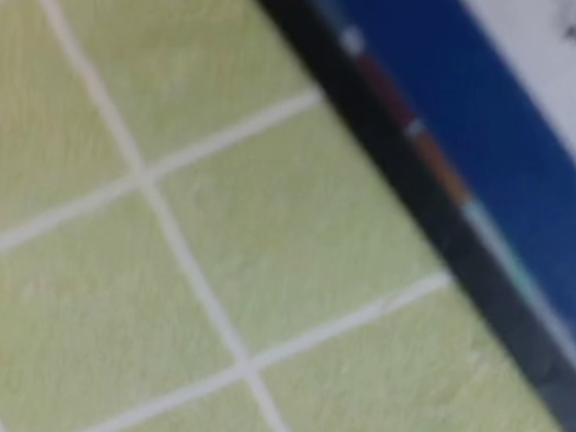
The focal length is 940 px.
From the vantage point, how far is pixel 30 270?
0.660ft

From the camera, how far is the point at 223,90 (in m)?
0.193

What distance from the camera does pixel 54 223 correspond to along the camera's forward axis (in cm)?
20.0

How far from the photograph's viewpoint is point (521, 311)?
0.195 m

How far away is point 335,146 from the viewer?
0.193 metres

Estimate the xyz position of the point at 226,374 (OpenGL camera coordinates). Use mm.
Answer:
(-13, -33, -201)

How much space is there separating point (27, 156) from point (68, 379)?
1.89 inches

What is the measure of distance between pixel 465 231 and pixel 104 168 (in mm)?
76

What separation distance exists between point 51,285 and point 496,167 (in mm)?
96

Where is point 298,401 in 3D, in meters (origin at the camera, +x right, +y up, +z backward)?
(0.002, -0.039, -0.201)

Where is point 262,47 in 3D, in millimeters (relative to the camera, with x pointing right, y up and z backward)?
(-5, 34, -191)

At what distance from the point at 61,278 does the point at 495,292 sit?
9.0 cm

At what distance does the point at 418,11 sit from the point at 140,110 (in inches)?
2.36

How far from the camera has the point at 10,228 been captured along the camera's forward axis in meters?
0.200

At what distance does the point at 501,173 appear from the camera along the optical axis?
0.626ft

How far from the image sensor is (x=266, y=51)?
0.191m

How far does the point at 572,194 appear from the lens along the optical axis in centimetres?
19.1

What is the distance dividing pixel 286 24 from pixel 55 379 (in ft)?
0.293
